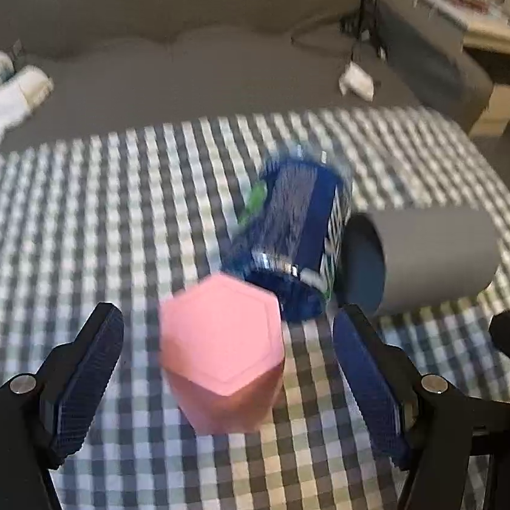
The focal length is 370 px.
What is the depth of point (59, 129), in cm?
70.7
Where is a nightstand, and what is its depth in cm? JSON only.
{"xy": [506, 51], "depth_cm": 84.3}
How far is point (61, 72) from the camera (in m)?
0.86
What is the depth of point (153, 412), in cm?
20.0
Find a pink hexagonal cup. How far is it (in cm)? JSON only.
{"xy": [222, 347], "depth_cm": 13.6}
